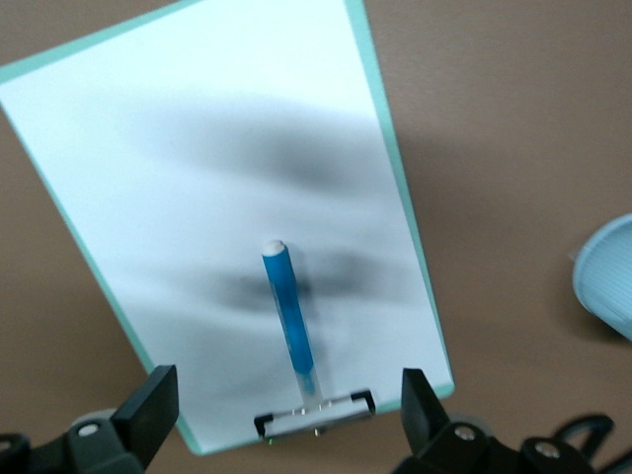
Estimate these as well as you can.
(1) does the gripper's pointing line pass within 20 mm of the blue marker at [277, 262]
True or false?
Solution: False
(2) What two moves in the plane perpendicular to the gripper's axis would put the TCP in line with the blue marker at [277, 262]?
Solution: 0.015 m left; 0.035 m up
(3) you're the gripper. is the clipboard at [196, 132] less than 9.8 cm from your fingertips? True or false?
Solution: False
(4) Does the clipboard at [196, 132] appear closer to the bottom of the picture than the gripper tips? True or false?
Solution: False
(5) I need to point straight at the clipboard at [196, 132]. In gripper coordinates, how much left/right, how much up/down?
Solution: 0.064 m left; 0.116 m up
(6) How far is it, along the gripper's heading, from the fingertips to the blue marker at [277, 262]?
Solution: 0.089 m
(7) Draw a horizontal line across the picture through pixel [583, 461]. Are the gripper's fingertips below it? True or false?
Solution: False
